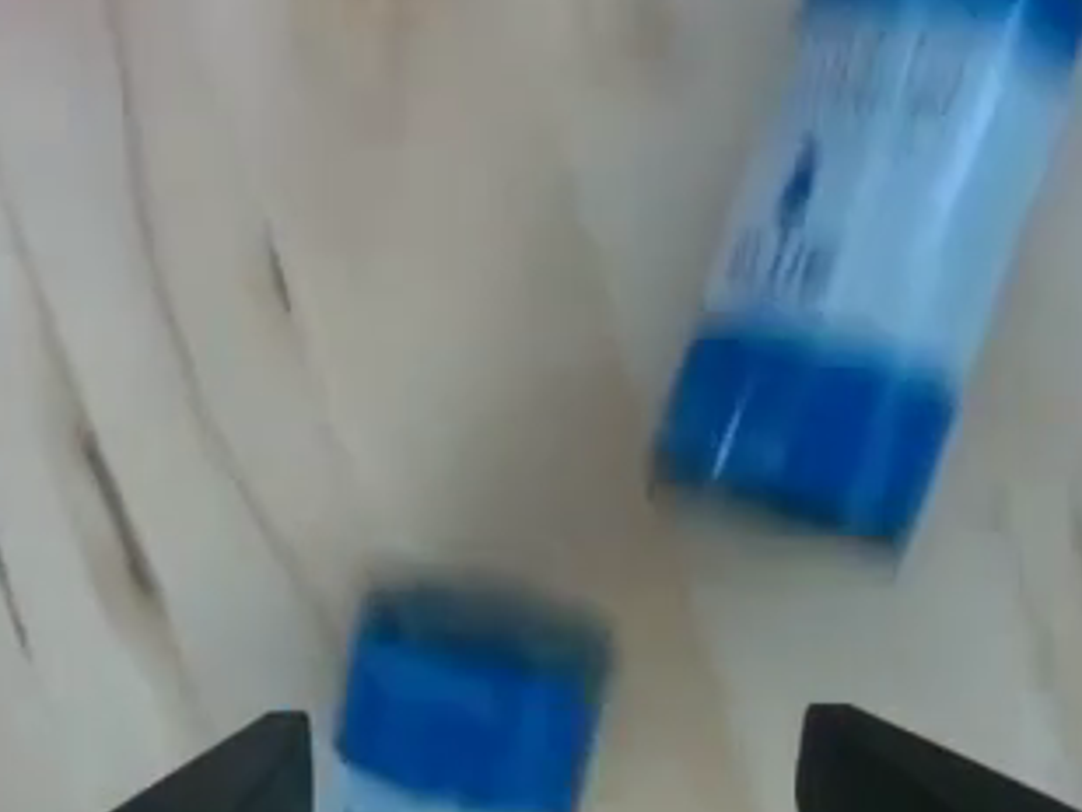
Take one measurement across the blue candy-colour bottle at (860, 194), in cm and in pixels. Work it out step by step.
Actual size ≈ 3.2 cm
Edges: (755, 160), (1012, 244)
Size in the image = √((1012 - 755)² + (244 - 160)²) = 270 px
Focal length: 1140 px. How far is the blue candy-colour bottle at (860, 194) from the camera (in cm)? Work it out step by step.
Depth = focal length · actual size / size in the image = 1140 · 3.2 / 270 = 13.5 cm
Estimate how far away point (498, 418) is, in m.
0.17
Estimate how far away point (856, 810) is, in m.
0.09
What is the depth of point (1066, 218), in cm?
15.9
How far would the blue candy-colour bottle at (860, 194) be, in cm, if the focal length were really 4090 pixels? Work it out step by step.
Depth = focal length · actual size / size in the image = 4090 · 3.2 / 270 = 48.5 cm
